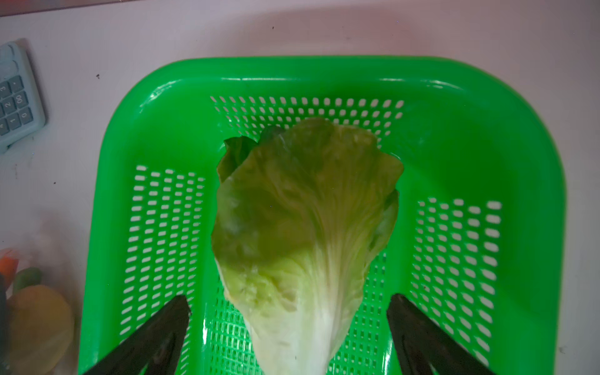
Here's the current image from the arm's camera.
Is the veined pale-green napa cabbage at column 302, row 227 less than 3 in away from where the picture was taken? no
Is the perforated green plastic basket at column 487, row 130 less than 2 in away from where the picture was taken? no
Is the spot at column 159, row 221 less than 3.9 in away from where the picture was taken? no
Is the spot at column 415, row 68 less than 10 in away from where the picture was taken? yes
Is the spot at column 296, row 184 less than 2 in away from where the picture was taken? no
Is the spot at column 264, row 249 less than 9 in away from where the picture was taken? yes
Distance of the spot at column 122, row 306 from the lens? 6.3 in
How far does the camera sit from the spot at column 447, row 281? 5.7 in
